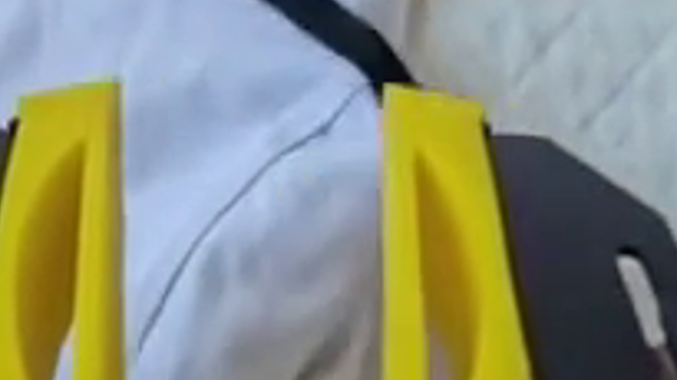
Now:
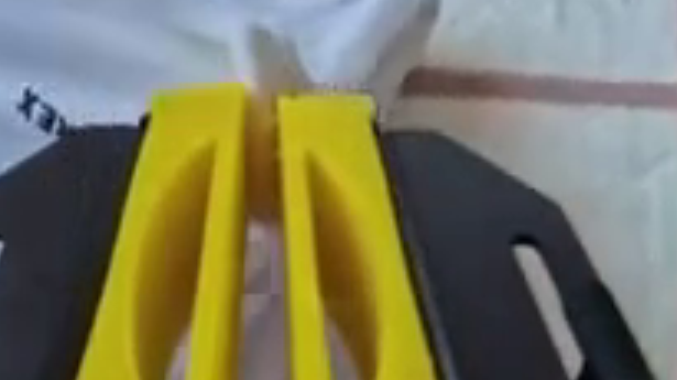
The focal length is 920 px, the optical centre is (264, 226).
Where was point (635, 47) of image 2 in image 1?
out of view
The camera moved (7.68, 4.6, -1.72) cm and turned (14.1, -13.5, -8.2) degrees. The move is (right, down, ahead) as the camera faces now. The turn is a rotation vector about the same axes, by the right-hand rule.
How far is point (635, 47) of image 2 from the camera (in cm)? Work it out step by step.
Match in image 1: out of view, so can't triangulate
Depth by eye ~ 29.1 cm
